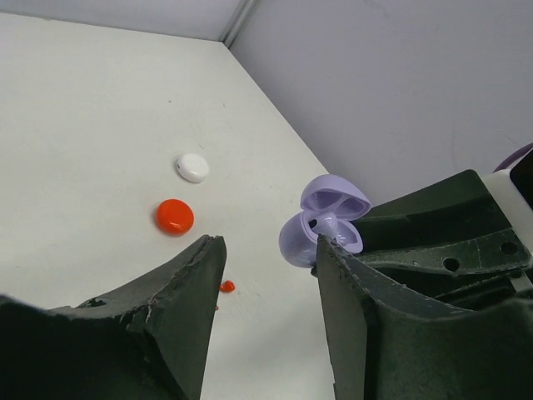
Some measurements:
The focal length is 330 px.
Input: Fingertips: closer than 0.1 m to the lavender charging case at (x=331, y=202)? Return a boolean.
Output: True
